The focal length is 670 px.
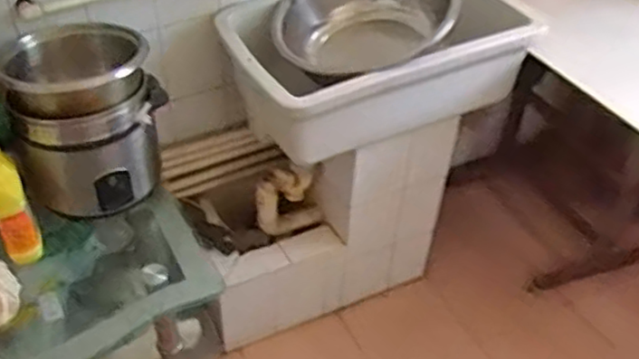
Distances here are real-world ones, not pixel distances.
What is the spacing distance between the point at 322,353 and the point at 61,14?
1.008 metres

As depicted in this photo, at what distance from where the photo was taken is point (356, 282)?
1.744 m

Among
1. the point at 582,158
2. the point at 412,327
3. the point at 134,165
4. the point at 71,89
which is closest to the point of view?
the point at 71,89

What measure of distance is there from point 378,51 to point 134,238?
2.176ft

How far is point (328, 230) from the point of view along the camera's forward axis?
166.3cm

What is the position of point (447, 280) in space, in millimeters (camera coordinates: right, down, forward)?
(346, 282, 1896)

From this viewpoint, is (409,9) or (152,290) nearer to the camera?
(152,290)

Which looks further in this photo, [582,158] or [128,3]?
[582,158]

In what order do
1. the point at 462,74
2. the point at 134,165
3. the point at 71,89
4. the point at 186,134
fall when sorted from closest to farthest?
the point at 71,89 → the point at 134,165 → the point at 462,74 → the point at 186,134

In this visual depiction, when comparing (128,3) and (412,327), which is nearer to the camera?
(128,3)

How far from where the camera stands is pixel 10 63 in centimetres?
121.6

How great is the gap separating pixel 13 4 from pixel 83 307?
0.641 m

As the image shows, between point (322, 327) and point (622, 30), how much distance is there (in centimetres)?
97.8

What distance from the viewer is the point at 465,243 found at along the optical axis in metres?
1.987

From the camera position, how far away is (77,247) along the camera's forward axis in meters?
1.283

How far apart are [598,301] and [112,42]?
1340 millimetres

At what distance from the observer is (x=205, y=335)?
4.979 ft

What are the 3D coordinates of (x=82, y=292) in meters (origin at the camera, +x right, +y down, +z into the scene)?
(-0.511, 0.244, 1.375)

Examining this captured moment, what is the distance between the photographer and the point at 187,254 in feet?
4.373

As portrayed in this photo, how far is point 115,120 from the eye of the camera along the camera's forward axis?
1205 mm

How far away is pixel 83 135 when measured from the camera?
1.190 metres

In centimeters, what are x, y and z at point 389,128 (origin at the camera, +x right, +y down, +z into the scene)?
(14.3, -10.6, 146.0)

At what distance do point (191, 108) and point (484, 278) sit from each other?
3.047ft
